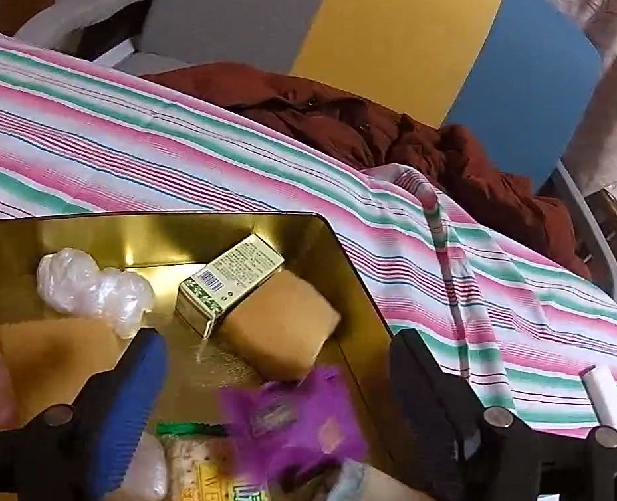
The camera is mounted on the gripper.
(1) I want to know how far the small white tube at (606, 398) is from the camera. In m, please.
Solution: about 0.375 meters
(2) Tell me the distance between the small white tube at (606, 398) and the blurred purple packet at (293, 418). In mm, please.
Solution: about 424 millimeters
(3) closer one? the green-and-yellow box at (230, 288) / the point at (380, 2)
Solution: the green-and-yellow box at (230, 288)
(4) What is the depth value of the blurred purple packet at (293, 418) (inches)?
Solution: about 7.5 inches
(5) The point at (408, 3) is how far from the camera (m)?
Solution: about 0.773 meters
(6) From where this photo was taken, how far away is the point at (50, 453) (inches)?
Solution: about 2.3 inches
